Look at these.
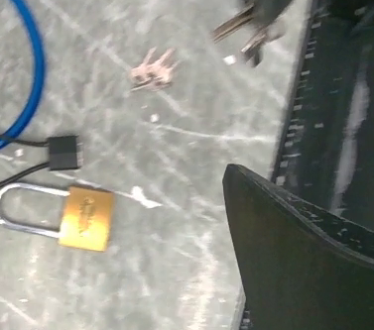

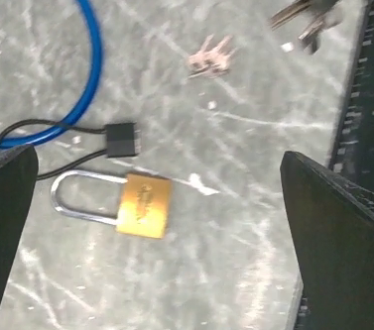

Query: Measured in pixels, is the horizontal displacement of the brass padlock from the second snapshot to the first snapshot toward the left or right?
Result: left
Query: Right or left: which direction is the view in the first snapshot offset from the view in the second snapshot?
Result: right
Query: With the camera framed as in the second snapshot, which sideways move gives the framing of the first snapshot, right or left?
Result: right
